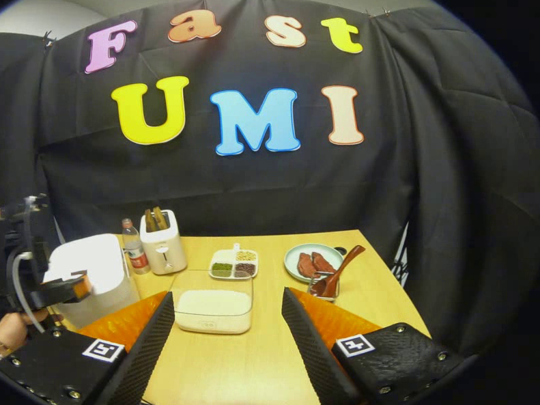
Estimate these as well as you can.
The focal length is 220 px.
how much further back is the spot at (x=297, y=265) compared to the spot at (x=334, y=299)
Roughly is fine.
I'd say 24 centimeters.
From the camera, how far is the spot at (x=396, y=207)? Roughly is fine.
Roughly 94 centimeters from the viewpoint.
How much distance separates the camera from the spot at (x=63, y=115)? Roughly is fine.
Depth: 57 centimeters.
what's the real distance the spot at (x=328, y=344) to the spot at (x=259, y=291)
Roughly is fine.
It's about 57 centimeters.
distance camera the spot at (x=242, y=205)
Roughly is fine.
About 93 centimeters.
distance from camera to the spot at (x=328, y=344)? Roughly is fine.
Estimated at 8 centimeters.
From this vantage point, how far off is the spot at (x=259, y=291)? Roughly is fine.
Around 59 centimeters.
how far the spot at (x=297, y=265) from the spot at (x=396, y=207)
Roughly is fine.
~60 centimeters
